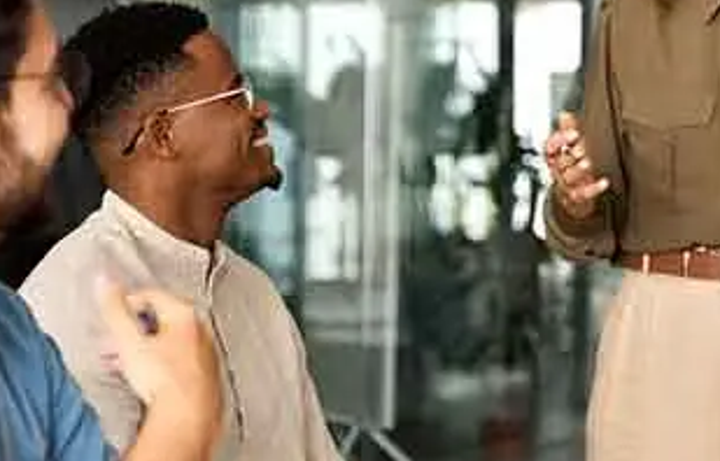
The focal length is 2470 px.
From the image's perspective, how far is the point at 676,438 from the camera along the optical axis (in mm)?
3329

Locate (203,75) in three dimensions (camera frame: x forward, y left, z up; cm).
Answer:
(305, 19, 19)

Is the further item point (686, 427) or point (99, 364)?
point (686, 427)

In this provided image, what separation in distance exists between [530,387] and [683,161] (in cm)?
442

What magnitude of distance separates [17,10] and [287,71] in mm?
5469

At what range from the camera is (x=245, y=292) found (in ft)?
10.2

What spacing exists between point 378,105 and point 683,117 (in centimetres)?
425

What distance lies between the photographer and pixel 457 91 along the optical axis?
25.0ft

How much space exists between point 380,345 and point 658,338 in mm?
4349

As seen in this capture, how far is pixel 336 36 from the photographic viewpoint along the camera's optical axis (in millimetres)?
7543

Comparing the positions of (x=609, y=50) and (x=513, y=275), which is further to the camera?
(x=513, y=275)

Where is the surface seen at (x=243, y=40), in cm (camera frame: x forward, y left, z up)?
(738, 35, 56)

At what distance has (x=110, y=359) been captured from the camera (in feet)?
8.90

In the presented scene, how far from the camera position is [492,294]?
7.67 meters

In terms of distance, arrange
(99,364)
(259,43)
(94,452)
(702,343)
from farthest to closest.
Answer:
(259,43), (702,343), (99,364), (94,452)

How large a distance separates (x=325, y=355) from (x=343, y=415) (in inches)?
7.8

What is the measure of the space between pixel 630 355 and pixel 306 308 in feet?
13.6

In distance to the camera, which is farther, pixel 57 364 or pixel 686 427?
pixel 686 427

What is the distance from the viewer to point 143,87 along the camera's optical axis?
3.02 meters

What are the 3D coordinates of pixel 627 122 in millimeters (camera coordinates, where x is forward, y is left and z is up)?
(3418, -372, 151)

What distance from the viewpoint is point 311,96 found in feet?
24.6

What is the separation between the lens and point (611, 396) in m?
3.40

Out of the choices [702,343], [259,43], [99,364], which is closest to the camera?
[99,364]
